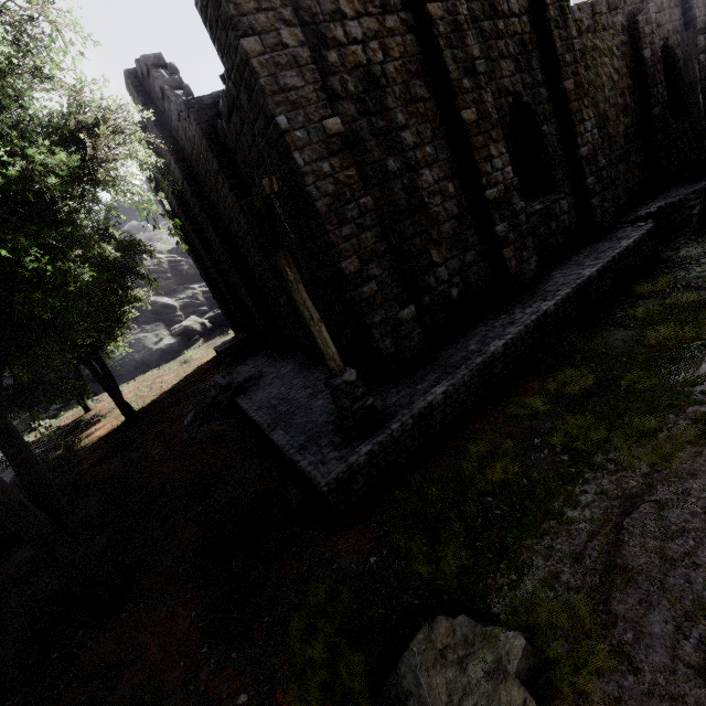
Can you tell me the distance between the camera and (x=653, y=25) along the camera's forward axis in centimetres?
1294

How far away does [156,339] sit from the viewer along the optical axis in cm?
3017

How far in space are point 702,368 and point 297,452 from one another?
7355mm

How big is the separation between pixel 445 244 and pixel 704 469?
686 cm

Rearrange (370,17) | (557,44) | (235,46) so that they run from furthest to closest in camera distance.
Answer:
(557,44) → (370,17) → (235,46)

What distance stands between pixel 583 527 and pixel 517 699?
208cm

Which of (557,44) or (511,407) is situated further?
(557,44)

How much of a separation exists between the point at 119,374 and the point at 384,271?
2824cm

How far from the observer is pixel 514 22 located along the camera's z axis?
998 centimetres

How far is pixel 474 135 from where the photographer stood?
29.8 ft

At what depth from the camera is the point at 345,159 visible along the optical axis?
7531mm

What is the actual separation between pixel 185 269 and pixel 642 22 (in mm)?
36784

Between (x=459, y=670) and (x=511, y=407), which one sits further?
(x=511, y=407)

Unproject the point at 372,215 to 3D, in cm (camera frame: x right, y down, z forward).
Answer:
(43, -309, 794)

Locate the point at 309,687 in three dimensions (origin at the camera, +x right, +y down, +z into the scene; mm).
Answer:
(-469, 3603, 3799)

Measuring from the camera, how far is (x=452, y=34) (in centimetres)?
851

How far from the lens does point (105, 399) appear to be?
79.3 ft

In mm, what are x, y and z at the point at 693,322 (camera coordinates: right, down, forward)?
(6974, -622, 7234)

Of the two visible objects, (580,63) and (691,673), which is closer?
(691,673)

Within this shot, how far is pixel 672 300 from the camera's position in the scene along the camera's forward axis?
8.24 meters

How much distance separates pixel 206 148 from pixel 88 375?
25.2 m

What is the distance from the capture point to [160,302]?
3272 cm

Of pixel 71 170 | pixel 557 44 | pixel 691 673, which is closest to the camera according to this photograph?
pixel 691 673
